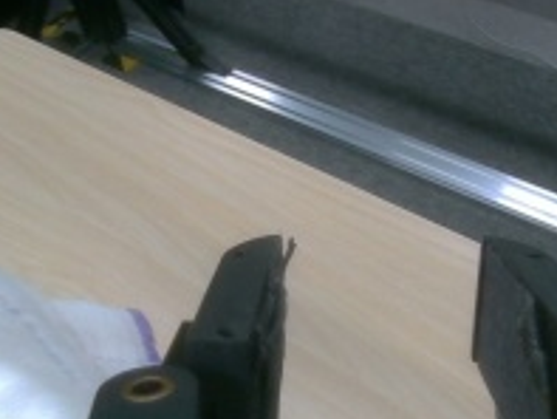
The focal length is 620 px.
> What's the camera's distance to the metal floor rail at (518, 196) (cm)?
117.9 cm
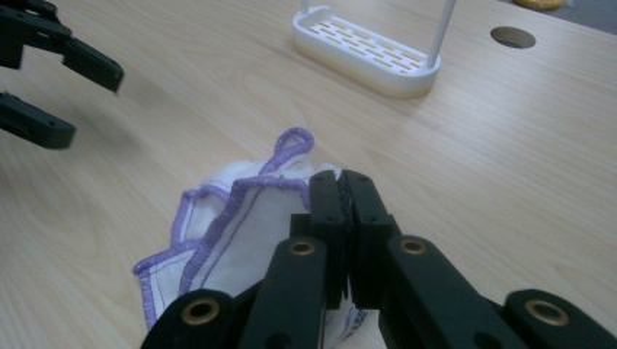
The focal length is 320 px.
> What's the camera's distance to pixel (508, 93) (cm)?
30.2 cm
